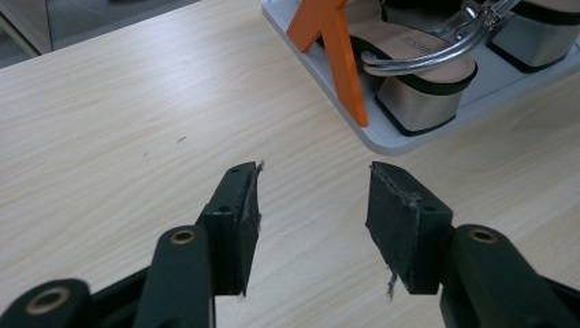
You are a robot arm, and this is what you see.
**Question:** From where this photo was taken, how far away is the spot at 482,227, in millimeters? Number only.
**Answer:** 69

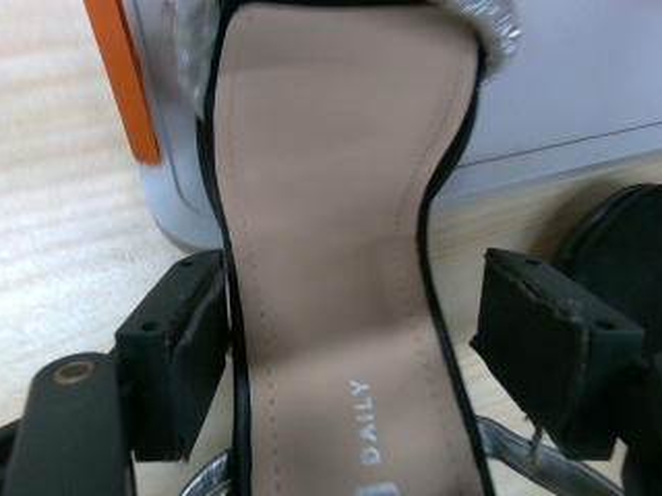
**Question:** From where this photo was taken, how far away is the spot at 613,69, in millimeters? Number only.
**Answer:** 175

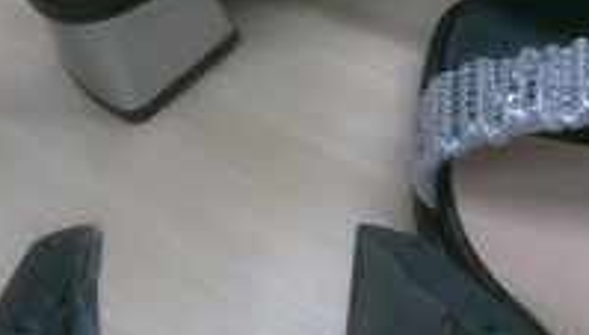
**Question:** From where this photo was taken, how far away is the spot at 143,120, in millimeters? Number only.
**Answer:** 211

